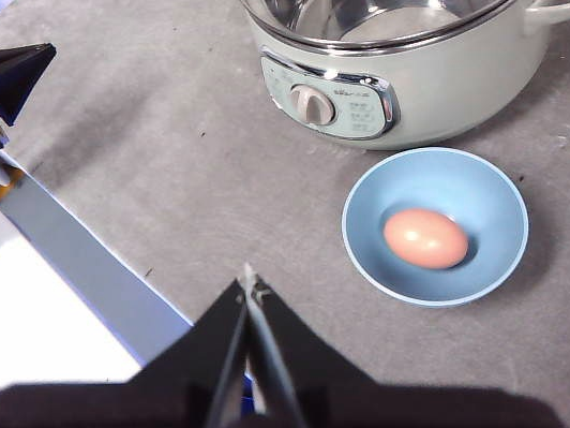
The egg at column 423, row 237 lies at a distance from the bowl at column 449, row 181 of about 5.5 centimeters.
From the image, the width of the egg at column 423, row 237 is estimated at 4.2 centimeters.
